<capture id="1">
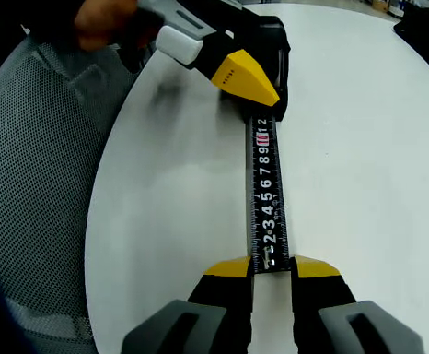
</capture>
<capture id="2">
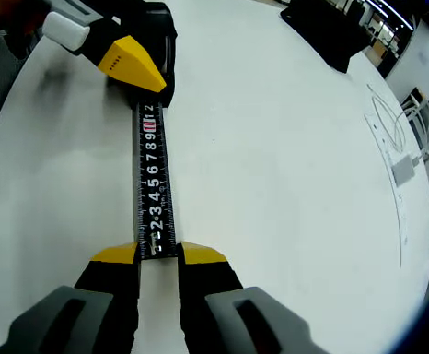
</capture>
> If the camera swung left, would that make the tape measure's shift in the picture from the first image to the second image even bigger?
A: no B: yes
A
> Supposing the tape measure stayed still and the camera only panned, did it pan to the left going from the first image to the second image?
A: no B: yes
A
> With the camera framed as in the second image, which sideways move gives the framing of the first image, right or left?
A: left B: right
A
